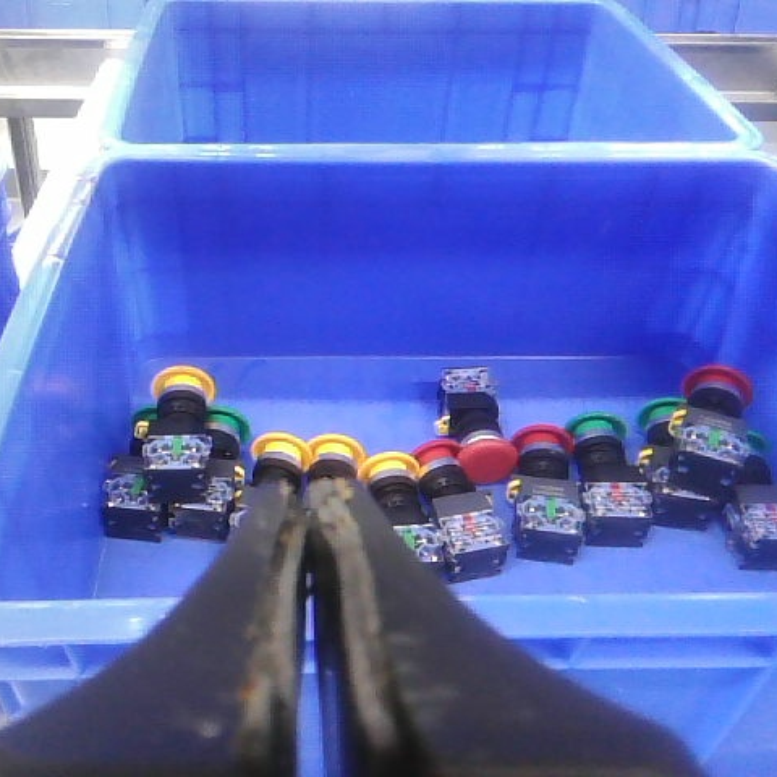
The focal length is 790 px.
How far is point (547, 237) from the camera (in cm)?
51.7
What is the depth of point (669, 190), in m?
0.496
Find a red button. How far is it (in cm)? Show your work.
Position in the image: (486, 460)
Opposite edges: (457, 459), (517, 459)
Apparent span = 517 − 457 = 60 px
Actual span ≈ 3.6 cm
Depth = focal length × actual span ÷ apparent span = 790 × 3.6 ÷ 60 = 47.4 cm
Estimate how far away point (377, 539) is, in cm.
10.2
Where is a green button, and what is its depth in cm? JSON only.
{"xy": [224, 429], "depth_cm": 48.2}
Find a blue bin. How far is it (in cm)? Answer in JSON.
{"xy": [15, 534], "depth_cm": 31.5}
